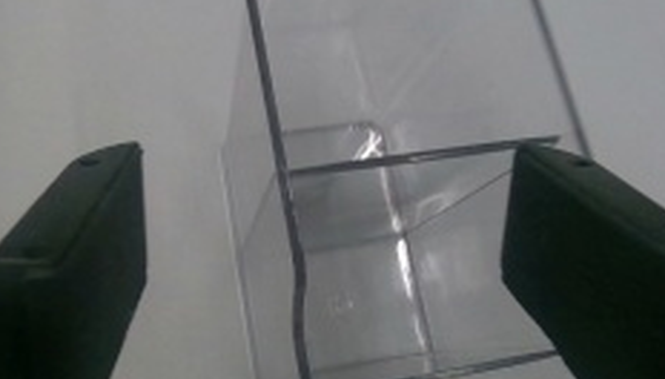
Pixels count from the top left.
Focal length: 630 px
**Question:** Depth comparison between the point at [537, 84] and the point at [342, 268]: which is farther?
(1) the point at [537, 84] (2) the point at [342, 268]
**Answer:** (1)

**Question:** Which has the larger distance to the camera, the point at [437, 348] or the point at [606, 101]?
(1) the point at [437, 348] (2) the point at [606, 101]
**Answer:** (2)

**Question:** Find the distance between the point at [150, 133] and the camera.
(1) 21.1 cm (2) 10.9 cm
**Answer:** (1)

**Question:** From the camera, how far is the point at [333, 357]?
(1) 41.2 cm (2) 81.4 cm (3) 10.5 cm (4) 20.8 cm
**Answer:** (4)

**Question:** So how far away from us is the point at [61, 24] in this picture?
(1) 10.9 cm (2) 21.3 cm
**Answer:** (2)

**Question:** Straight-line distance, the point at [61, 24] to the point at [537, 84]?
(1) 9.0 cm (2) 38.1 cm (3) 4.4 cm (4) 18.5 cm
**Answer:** (4)

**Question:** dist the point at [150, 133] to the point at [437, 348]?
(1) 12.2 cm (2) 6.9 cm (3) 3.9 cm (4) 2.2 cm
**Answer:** (1)

